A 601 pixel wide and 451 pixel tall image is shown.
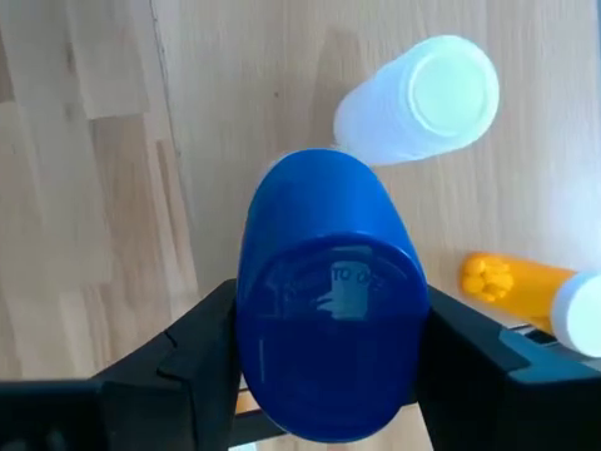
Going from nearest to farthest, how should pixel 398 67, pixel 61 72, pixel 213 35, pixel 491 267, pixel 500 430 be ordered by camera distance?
1. pixel 500 430
2. pixel 398 67
3. pixel 213 35
4. pixel 491 267
5. pixel 61 72

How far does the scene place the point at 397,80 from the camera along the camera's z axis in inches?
4.40

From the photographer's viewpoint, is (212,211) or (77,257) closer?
(212,211)

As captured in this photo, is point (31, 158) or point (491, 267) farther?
point (31, 158)

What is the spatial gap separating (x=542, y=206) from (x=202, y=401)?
0.184m

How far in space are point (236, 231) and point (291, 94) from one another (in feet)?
0.194

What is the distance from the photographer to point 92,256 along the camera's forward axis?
0.954 ft

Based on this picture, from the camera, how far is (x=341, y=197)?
0.089 m

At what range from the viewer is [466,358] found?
0.071 m

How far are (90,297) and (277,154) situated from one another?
211 mm

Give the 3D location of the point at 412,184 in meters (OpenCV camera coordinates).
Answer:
(0.048, -0.018, 0.177)

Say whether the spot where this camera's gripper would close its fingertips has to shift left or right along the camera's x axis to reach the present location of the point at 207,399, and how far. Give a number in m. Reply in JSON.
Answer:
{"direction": "left", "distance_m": 0.022}

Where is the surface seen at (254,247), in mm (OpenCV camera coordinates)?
(-10, 5, 86)

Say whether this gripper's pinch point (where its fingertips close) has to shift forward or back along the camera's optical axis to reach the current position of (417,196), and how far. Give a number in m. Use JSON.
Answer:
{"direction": "forward", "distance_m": 0.069}

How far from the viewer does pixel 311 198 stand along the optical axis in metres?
0.089

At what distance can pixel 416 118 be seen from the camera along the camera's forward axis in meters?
0.109

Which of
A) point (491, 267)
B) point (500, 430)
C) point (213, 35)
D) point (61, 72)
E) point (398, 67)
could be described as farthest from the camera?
point (61, 72)

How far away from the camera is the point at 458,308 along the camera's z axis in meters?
0.087

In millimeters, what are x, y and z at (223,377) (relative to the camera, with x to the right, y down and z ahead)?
(-15, 29, 78)

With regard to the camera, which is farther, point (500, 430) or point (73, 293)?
point (73, 293)

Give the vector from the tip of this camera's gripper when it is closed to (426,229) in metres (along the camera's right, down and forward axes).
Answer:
(0.049, -0.017, 0.071)

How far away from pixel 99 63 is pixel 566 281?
301mm

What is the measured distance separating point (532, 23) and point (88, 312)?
0.322 m

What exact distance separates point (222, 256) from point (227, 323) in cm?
8.6

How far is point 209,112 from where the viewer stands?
157 mm

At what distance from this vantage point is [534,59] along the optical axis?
0.600ft

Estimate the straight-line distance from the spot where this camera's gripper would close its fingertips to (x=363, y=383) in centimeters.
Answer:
3.0
